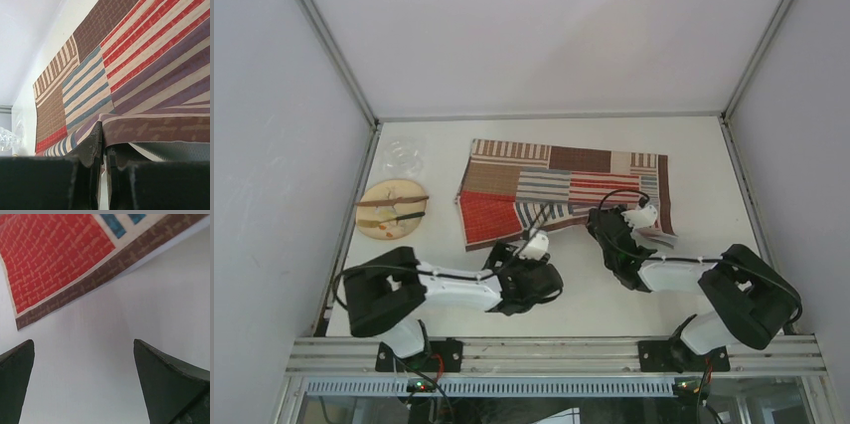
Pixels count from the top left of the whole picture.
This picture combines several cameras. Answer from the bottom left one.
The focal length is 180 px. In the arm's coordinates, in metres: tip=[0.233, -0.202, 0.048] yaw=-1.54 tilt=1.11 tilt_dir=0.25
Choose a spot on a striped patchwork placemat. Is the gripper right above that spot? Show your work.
Striped patchwork placemat: at (53, 254)
Where the gripper would land: (97, 346)
Gap right in the image ≈ -0.057 m
Gap up in the image ≈ 0.117 m
Image right, in the arm's axes = (cos(yaw), sin(yaw)) = (cos(-1.54), sin(-1.54)) = (0.031, -1.000)
Image up, in the arm's axes = (-sin(yaw), cos(yaw)) = (1.000, 0.031)
Move = gap right × image right + gap up × image up = -0.057 × (0.031, -1.000) + 0.117 × (1.000, 0.031) = (0.115, 0.061) m
Goal = tip + move = (0.233, -0.202) + (0.115, 0.061) = (0.348, -0.141) m
Length of the move = √(0.115² + 0.061²) = 0.130 m
Lined up (within 0.02 m)? 0.130 ≥ 0.02, so no
